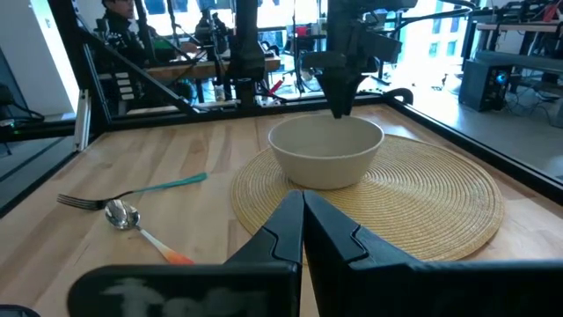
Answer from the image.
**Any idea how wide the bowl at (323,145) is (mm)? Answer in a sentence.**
Side to side, the width of the bowl at (323,145) is about 134 millimeters.

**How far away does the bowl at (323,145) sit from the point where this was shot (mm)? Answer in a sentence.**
The bowl at (323,145) appears at a camera distance of 504 millimeters.

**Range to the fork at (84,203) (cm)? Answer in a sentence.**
The fork at (84,203) sits 41.5 centimeters from the camera.

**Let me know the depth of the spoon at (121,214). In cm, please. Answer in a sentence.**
In this image, the depth of the spoon at (121,214) is roughly 36.3 centimeters.

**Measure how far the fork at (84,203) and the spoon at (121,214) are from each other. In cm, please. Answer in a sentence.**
The direct distance between the fork at (84,203) and the spoon at (121,214) works out to 9.9 centimeters.

